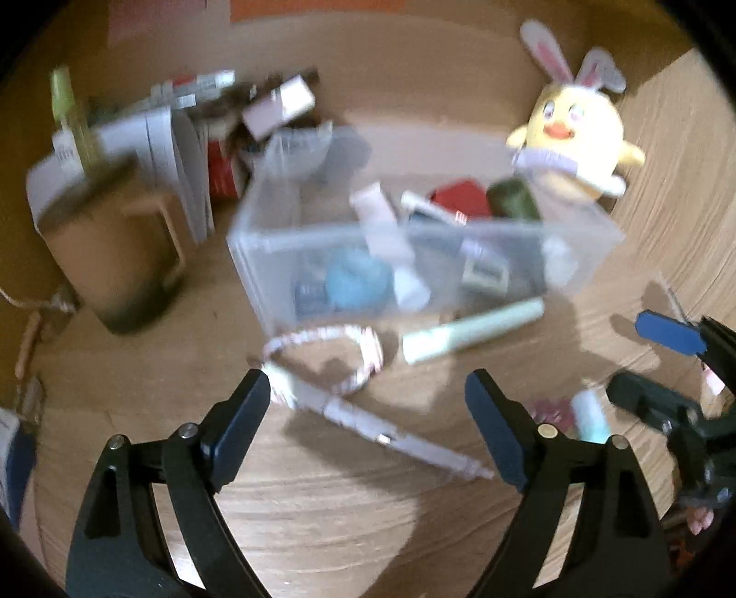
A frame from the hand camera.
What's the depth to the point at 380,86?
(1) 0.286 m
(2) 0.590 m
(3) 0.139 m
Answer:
1
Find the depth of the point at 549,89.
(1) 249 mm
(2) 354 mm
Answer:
1
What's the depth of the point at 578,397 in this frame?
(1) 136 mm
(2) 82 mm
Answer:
1
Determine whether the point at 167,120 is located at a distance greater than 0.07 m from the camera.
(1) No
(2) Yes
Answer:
2
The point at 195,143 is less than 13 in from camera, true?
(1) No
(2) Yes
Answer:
2
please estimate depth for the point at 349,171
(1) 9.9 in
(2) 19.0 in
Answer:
1
